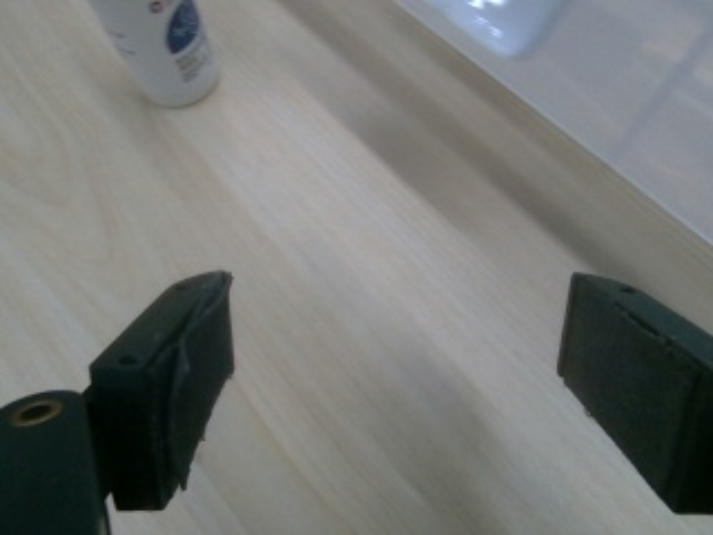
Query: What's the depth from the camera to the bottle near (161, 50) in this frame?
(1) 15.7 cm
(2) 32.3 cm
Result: (1) 15.7 cm
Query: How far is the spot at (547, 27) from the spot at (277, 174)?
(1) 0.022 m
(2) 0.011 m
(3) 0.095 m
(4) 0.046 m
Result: (3) 0.095 m
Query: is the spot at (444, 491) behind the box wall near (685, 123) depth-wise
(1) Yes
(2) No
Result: (2) No
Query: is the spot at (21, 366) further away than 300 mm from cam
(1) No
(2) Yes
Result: (1) No
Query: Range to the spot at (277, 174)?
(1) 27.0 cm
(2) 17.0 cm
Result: (2) 17.0 cm
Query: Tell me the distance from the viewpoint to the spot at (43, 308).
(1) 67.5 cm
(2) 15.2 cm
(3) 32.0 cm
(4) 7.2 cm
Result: (2) 15.2 cm
